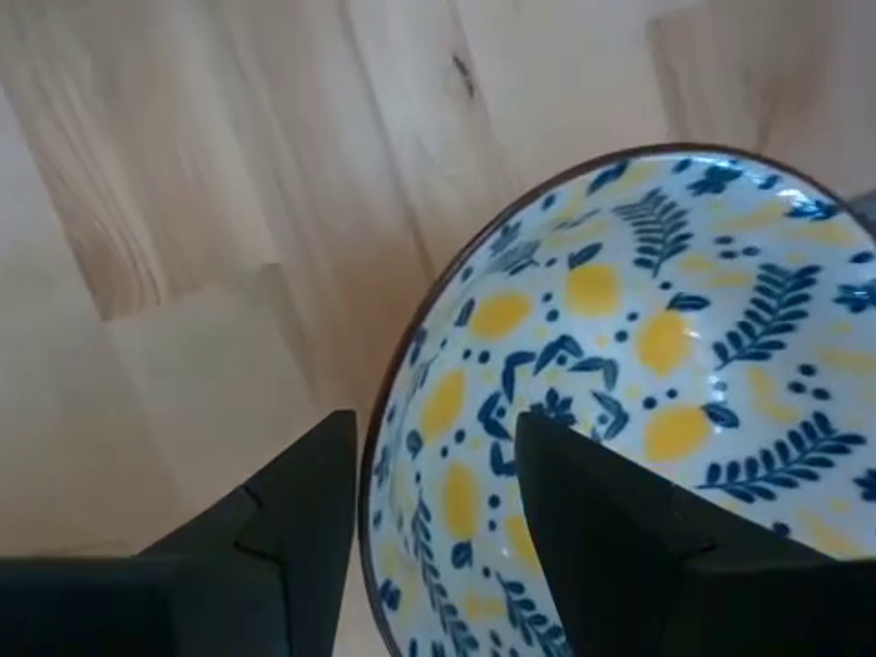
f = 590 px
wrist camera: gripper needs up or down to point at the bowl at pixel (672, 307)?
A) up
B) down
A
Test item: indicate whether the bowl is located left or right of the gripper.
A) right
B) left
A
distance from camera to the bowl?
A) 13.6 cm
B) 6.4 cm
A
